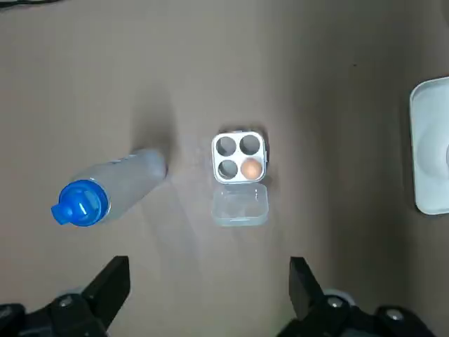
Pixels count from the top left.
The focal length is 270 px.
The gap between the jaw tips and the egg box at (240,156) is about 16 inches.
